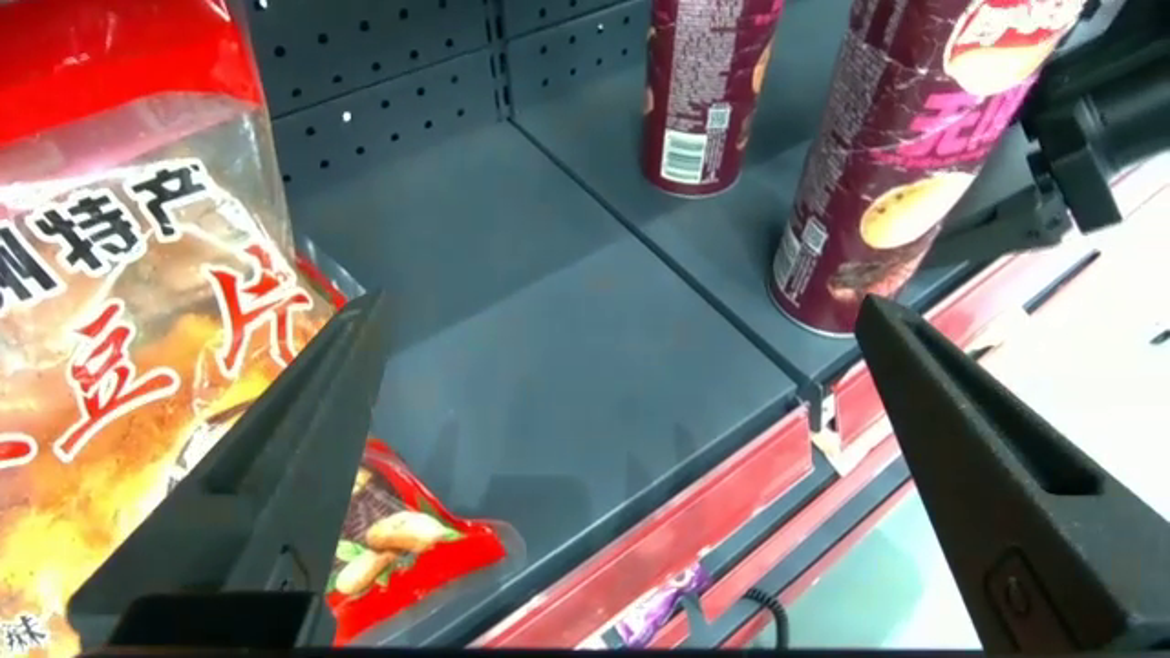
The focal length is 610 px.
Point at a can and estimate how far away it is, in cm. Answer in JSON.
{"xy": [940, 57], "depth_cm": 20.7}
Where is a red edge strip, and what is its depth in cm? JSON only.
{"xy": [660, 547], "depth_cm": 26.6}
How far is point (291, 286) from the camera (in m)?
0.23
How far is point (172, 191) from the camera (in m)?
0.21
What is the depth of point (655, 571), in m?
0.27
